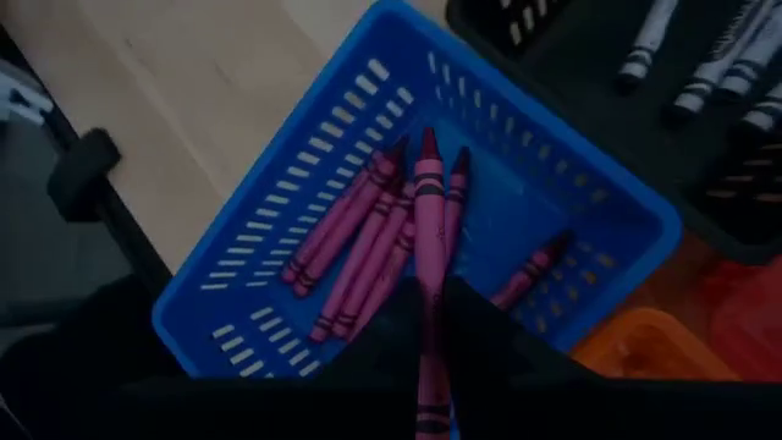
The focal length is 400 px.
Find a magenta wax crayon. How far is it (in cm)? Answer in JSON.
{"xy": [306, 252], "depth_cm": 18.7}
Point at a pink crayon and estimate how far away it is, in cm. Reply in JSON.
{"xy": [362, 201], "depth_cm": 17.7}
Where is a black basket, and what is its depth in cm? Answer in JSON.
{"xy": [560, 54], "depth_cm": 15.7}
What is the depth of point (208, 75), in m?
0.216
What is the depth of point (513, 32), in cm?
14.9
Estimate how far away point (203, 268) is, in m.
0.155
